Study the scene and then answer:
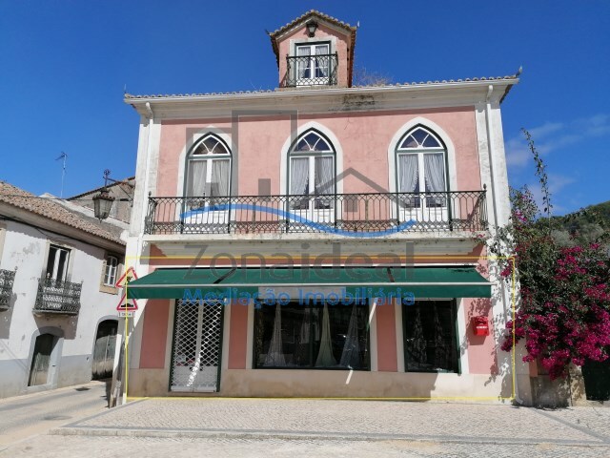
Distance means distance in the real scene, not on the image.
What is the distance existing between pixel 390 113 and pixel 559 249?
5.47m

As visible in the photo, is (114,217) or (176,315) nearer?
(176,315)

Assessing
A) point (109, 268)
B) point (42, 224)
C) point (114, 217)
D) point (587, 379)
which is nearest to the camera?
point (587, 379)

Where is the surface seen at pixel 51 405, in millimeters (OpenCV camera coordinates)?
(-7550, 5247, 12844)

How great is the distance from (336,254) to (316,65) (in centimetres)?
642

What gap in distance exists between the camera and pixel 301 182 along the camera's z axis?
1203 cm

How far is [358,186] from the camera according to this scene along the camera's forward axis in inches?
457

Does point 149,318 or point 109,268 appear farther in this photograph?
point 109,268

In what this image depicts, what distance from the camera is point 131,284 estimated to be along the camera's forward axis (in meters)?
10.0

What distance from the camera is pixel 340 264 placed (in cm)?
1100

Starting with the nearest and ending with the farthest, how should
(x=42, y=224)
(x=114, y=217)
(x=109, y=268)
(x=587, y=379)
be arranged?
1. (x=587, y=379)
2. (x=42, y=224)
3. (x=109, y=268)
4. (x=114, y=217)

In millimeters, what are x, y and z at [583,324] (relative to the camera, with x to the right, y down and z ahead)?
(5915, 2032, 9133)

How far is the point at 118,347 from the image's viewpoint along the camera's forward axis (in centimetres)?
1099

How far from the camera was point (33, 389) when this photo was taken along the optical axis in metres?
15.1

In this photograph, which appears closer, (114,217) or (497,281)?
(497,281)

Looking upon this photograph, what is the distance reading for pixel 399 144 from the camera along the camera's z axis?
1178 centimetres

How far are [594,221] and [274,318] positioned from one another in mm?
8612

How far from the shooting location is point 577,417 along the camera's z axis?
8.72 metres

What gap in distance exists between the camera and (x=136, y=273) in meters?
11.5

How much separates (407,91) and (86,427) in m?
10.6

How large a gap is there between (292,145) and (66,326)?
1163cm

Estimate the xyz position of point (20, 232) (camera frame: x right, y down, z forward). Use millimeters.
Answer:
(-9537, 112, 14430)

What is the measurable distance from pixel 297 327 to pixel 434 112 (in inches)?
271
